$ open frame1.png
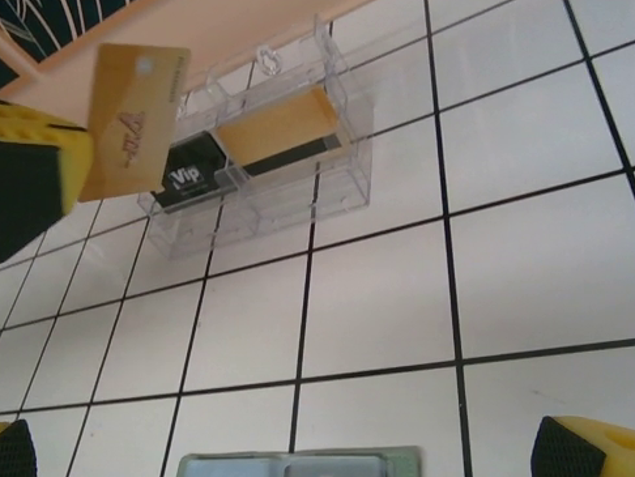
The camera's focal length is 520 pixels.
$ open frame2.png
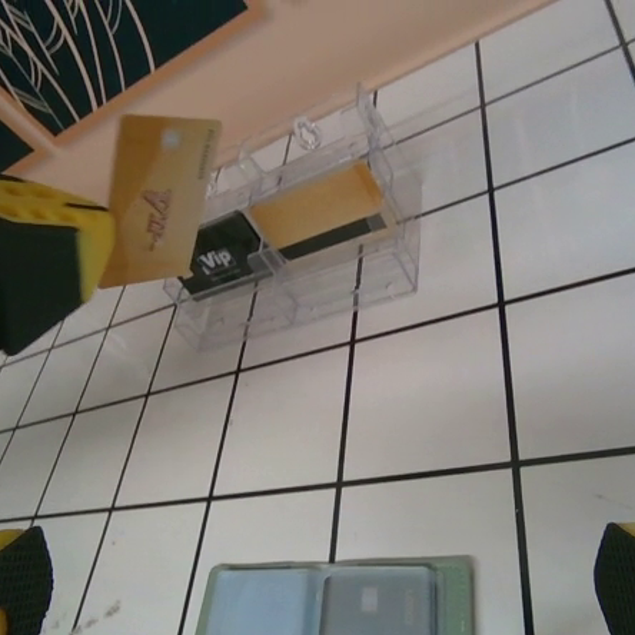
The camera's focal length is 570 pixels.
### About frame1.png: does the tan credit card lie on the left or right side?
left

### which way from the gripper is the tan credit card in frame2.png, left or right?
left

